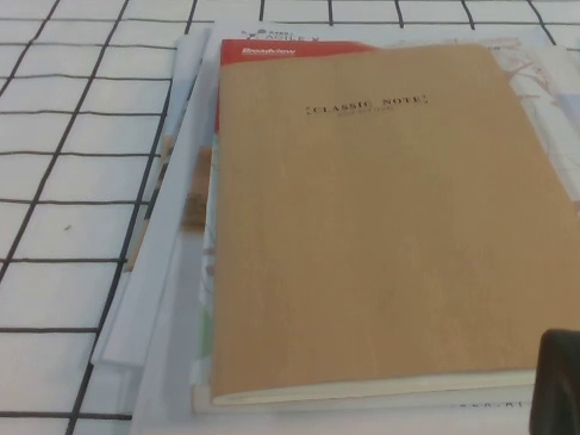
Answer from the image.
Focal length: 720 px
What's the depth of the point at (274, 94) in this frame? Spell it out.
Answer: Thirty-five centimetres.
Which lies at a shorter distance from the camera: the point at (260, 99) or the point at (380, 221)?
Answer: The point at (380, 221).
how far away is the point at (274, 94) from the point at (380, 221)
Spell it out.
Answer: Eleven centimetres.
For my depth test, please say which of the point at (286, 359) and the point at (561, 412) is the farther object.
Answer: The point at (286, 359).
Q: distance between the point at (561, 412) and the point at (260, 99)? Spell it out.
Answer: Twenty-seven centimetres.
